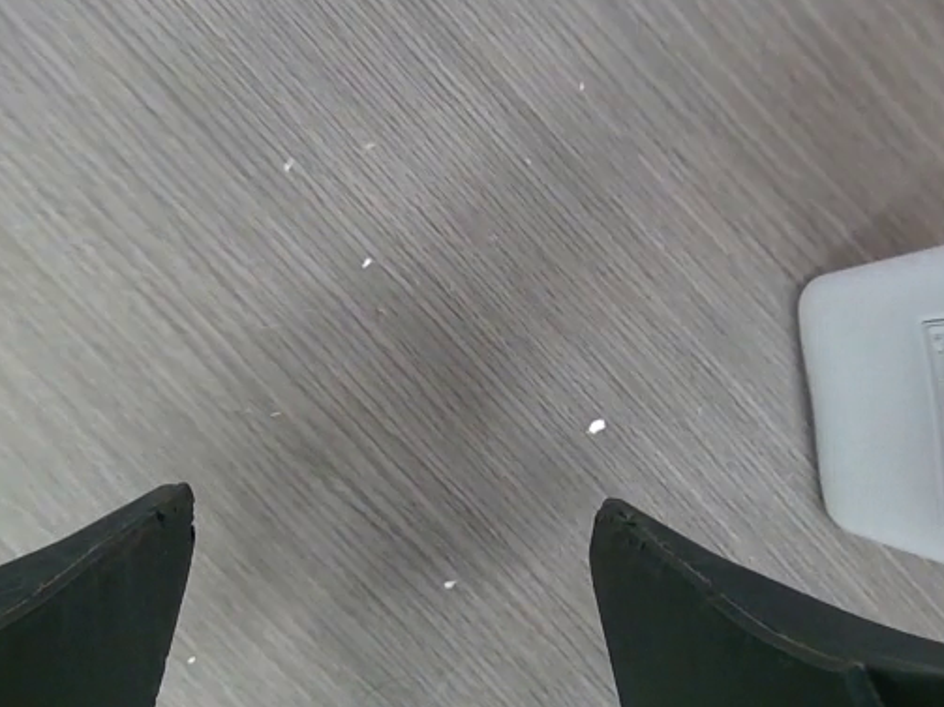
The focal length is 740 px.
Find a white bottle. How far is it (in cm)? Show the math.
Position in the image: (899, 334)
Edge pixels: (898, 259), (898, 546)
Size in pixels = 546 - 259 = 287 px
Real size: about 7.1 cm
Depth = focal length * real size / size in pixels = 740 * 7.1 / 287 = 18.3 cm
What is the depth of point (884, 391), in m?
0.177
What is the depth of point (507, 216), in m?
0.206
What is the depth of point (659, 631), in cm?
11.0
